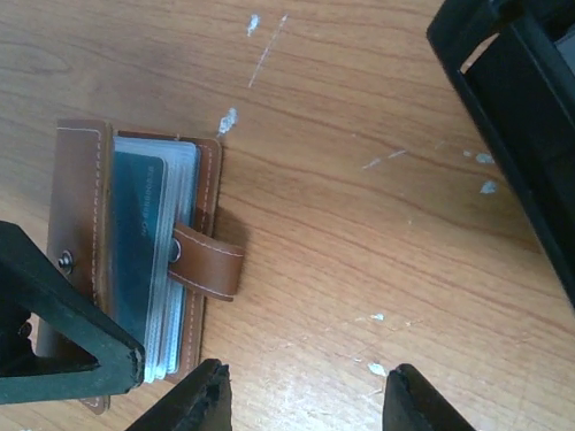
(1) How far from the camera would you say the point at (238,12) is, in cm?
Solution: 17.8 cm
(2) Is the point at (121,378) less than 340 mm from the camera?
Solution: yes
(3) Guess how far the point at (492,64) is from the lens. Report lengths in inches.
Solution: 4.0 in
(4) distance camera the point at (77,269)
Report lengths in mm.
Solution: 156 mm
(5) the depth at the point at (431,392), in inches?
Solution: 2.9 in
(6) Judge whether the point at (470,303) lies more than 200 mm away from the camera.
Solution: no
